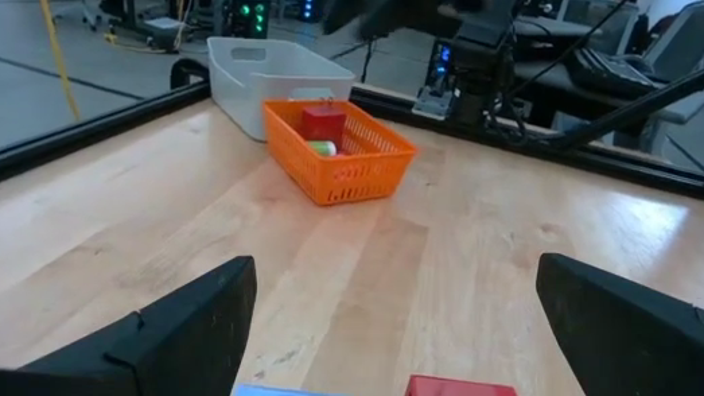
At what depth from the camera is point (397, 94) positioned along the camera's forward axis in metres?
0.743

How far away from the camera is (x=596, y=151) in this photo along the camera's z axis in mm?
642

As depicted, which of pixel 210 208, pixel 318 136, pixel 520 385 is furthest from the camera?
pixel 318 136

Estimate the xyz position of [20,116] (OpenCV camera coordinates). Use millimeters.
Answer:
(-1757, -433, 2296)

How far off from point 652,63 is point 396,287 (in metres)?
1.471

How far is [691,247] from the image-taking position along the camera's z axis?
461 mm

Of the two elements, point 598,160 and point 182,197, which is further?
point 598,160

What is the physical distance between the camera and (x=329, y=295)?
30.5 centimetres

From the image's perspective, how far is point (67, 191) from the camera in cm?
36.2

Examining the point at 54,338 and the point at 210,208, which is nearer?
the point at 54,338

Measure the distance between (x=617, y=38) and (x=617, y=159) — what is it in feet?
8.306

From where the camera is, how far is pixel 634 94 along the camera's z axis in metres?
0.762

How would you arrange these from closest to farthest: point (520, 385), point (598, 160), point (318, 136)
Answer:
point (520, 385) < point (318, 136) < point (598, 160)

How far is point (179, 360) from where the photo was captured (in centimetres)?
7.1

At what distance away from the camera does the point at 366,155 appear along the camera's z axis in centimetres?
39.3

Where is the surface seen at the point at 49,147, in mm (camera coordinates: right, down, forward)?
(-277, -46, 397)

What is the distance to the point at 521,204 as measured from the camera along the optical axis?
48.7cm

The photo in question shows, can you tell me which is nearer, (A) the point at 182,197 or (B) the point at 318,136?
(A) the point at 182,197

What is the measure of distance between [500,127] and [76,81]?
313.7 cm

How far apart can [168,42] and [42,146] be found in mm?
3967

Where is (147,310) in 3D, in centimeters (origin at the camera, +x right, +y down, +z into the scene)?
(-3.6, 2.0, 7.6)

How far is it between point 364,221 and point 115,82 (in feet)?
10.430

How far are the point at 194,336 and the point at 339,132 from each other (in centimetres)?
41.9
